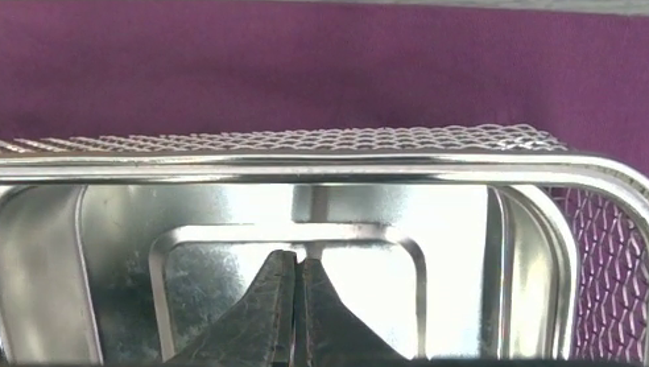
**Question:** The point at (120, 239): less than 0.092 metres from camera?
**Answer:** no

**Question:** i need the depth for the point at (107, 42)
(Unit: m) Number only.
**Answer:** 0.183

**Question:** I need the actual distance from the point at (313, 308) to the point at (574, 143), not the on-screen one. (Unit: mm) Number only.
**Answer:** 113

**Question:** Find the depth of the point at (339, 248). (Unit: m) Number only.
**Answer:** 0.189

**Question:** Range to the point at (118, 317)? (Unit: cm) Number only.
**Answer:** 20.1

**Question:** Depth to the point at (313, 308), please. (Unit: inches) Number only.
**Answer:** 4.0

